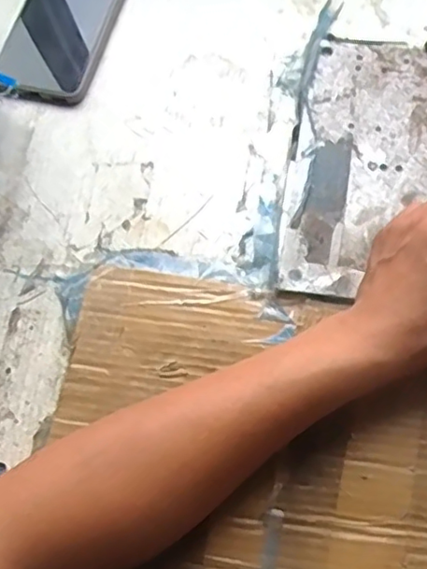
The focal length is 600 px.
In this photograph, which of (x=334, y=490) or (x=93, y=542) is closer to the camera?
(x=93, y=542)

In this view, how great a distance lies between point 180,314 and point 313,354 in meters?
0.112

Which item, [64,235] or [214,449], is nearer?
[214,449]

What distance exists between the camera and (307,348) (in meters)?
0.355

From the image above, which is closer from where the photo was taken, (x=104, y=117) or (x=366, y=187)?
(x=366, y=187)

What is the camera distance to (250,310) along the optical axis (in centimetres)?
41.7

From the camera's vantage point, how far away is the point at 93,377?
1.347 ft

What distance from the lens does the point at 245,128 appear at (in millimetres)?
491

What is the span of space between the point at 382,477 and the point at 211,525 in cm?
11.1

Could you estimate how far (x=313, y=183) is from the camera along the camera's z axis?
0.447m

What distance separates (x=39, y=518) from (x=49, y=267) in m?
0.202

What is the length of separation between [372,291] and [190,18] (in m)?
0.317

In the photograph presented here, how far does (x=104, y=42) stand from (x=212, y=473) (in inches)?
15.28

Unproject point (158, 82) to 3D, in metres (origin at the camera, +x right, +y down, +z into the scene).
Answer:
(-0.043, -0.164, 0.515)

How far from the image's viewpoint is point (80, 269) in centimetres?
44.8

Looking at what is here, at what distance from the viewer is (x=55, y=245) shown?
461mm

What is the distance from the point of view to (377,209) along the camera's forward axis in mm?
434

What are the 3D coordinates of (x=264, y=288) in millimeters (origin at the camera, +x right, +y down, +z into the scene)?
(37, 3, 421)

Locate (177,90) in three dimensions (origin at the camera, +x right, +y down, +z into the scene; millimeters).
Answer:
(-27, -158, 513)

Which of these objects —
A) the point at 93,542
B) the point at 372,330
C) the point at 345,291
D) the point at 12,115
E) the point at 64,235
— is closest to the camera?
the point at 93,542

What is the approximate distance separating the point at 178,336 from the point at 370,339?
5.38 inches

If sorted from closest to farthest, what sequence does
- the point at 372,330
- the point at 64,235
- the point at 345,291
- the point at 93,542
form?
the point at 93,542 → the point at 372,330 → the point at 345,291 → the point at 64,235

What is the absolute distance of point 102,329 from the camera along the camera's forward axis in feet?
1.386
